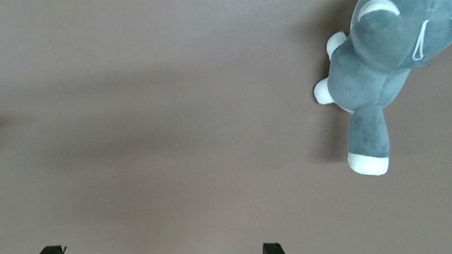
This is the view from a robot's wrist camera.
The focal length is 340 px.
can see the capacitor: No
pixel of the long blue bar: No long blue bar in view
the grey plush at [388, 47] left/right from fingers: Right 25.2 cm
